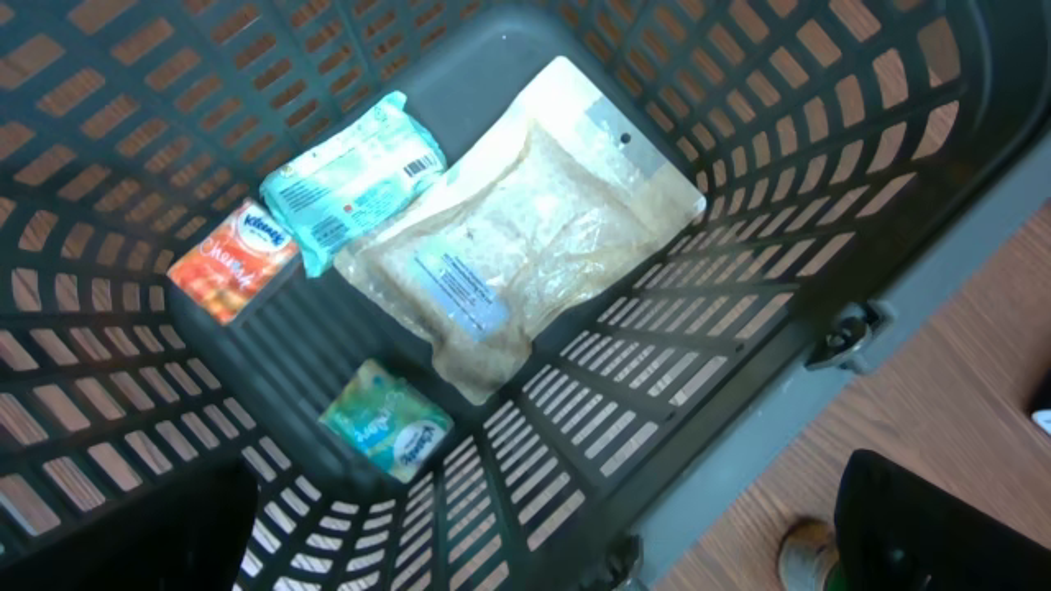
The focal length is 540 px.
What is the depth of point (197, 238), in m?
0.357
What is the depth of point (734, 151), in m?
0.351
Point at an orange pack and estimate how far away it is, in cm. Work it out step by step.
Position in the image: (238, 256)
Opposite edges: (196, 299), (273, 221)
Span in pixels = √((273 - 196)² + (299 - 221)²) = 110 px
Real span ≈ 7.1 cm
Distance from the camera = focal length · real span / span in pixels = 540 · 7.1 / 110 = 34.9 cm
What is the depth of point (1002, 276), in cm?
47.8
